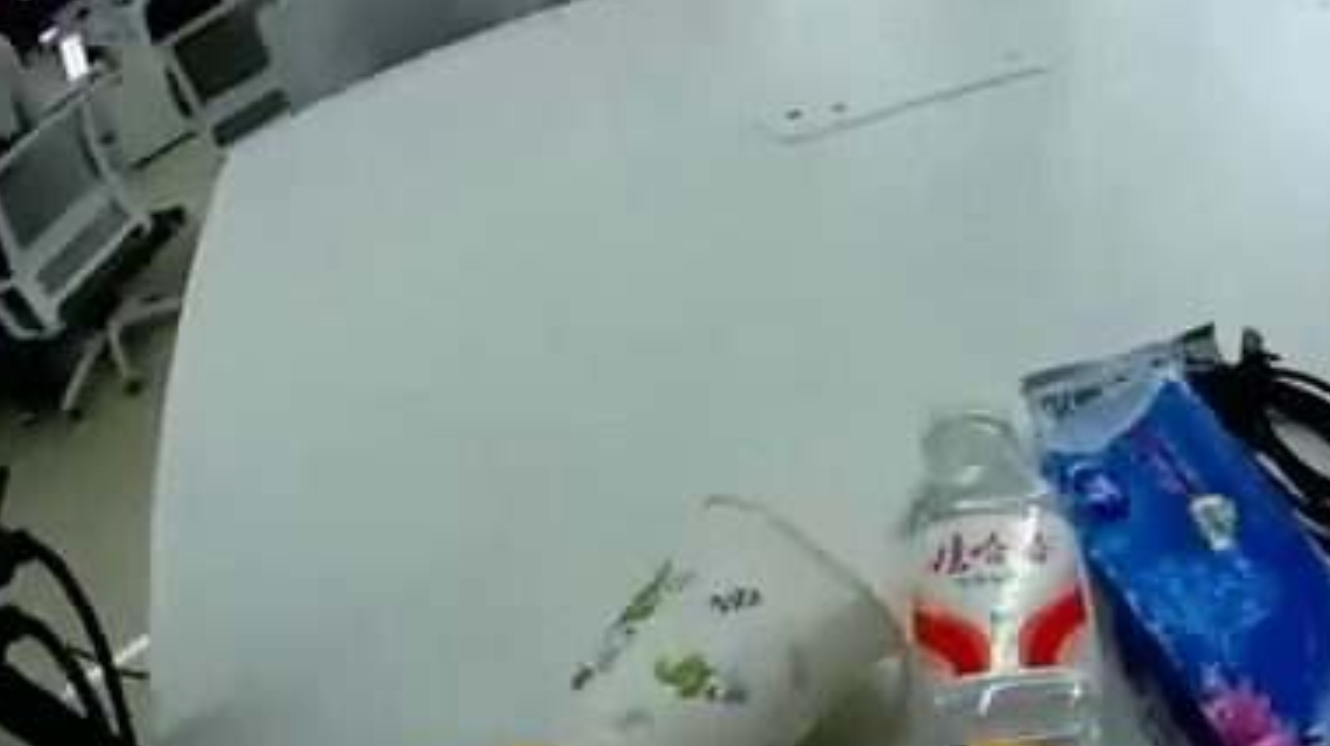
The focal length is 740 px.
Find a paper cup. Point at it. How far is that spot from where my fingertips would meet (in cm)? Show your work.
Where the fingertips would meet: at (746, 715), depth ≈ 12.4 cm
Paper cup: at (750, 628), depth ≈ 17.0 cm
Forward = object depth − fingertip depth = 17.0 − 12.4 = 4.6 cm
Right of the fingertips ≈ 0.0 cm
Down from the fingertips ≈ -0.4 cm
Total distance = √(forward² + right² + down²) = √(4.6² + 0.0² + (-0.4)²) = 4.6 cm
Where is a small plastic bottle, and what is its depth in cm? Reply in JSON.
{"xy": [1006, 663], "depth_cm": 16.3}
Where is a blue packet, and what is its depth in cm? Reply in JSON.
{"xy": [1240, 621], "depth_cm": 18.1}
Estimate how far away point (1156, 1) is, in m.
0.71
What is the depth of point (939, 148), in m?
0.44
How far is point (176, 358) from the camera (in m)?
0.40
